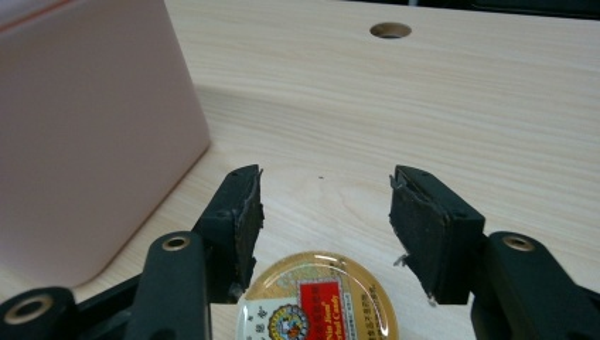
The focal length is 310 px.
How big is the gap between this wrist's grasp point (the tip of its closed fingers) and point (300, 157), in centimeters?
12.5

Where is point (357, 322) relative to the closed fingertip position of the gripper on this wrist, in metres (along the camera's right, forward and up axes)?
(0.016, 0.020, -0.059)

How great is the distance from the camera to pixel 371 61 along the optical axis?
12.90 inches

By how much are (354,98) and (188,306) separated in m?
0.26

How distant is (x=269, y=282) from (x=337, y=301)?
0.03 meters

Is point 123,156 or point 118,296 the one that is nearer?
point 118,296

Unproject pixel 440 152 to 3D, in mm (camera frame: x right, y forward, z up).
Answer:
(105, 228, 13)

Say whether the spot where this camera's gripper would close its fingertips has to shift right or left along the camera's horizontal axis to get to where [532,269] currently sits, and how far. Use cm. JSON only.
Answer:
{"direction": "right", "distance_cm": 3.6}

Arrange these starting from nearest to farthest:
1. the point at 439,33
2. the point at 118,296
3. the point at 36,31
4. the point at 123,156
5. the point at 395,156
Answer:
the point at 118,296, the point at 36,31, the point at 123,156, the point at 395,156, the point at 439,33

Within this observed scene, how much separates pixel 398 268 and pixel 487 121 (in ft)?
0.51

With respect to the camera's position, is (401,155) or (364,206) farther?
(401,155)

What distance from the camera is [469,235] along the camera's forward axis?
0.230 feet

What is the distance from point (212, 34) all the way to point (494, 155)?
0.36 metres

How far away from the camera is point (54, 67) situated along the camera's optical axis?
0.13 metres

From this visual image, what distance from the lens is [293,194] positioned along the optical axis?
0.21 meters

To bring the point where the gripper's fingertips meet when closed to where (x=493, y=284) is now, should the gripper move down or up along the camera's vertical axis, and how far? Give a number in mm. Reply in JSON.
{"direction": "down", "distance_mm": 17}

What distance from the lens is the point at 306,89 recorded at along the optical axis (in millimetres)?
300

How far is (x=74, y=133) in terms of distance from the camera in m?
0.15

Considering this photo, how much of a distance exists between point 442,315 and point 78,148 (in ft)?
0.65

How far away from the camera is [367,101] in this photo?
279 millimetres

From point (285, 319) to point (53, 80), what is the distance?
0.14m

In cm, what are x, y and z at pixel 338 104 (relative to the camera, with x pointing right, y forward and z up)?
(3.6, 28.0, 5.9)

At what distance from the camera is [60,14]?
127 millimetres

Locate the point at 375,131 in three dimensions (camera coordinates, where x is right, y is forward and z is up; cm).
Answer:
(6.2, 25.0, 3.1)

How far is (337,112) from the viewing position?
271 millimetres

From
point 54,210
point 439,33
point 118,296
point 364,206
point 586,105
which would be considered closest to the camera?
point 118,296

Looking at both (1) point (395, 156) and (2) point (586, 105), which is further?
(2) point (586, 105)
